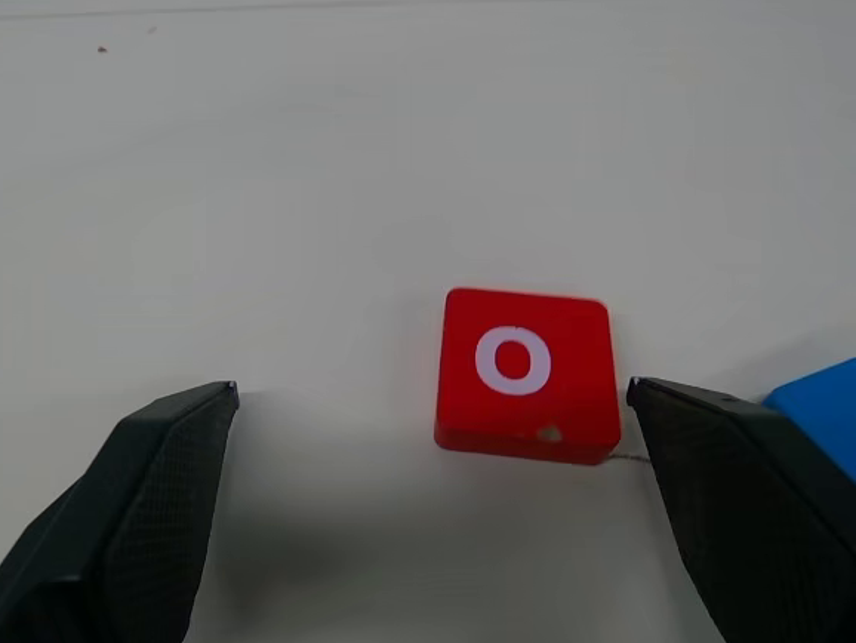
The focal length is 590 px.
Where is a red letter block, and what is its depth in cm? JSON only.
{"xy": [527, 374], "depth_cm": 10.4}
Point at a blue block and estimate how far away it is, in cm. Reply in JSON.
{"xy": [815, 408], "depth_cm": 9.9}
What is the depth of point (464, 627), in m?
0.09
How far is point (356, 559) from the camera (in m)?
0.10
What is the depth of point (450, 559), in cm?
9.9
